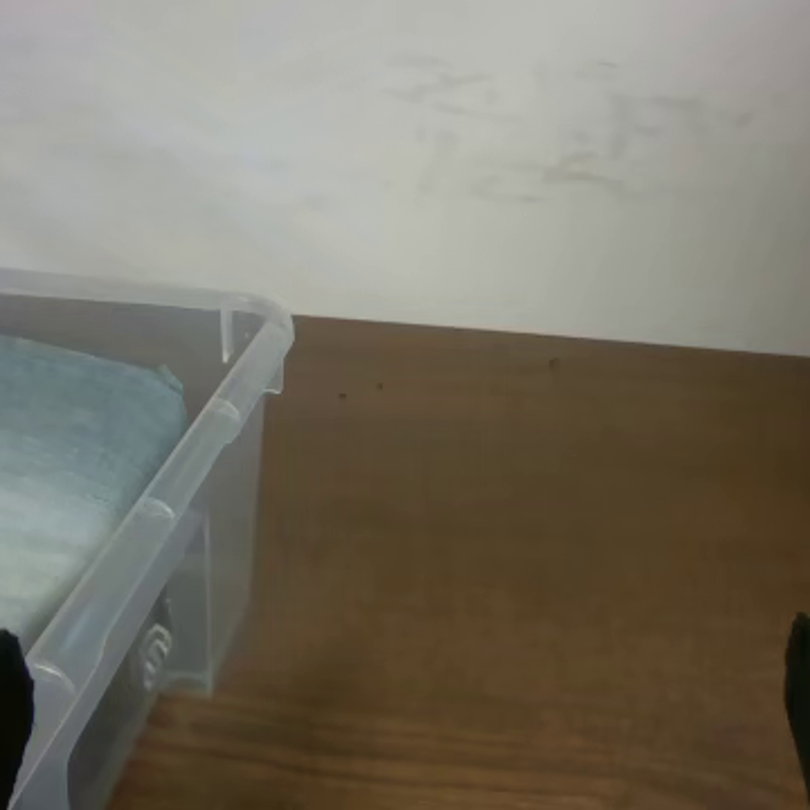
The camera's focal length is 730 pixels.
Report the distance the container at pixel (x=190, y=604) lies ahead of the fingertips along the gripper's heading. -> ~13.8 centimeters
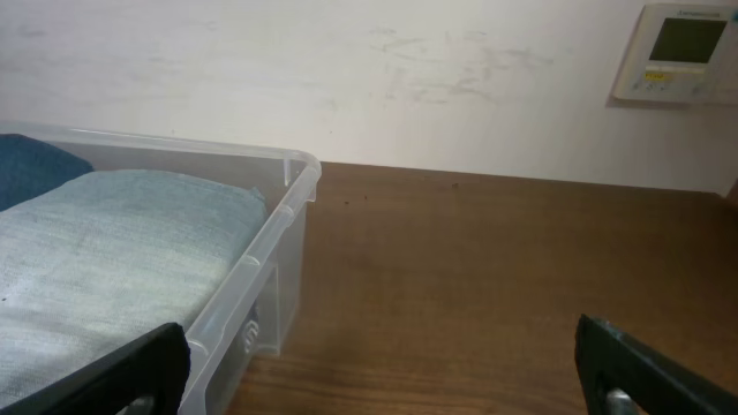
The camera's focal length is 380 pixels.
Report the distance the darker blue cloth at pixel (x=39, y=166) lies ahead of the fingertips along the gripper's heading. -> ~19.5 centimeters
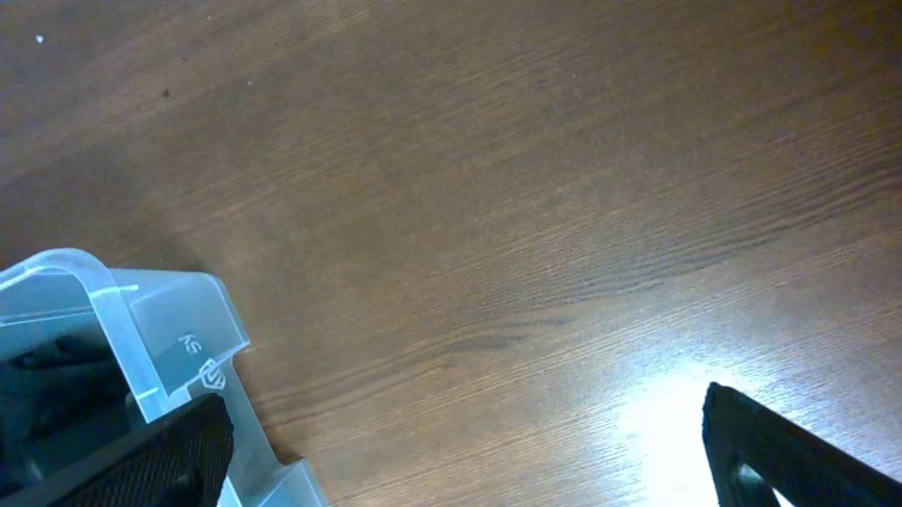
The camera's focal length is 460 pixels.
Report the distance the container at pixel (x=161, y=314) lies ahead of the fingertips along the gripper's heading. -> ~15.5 centimeters
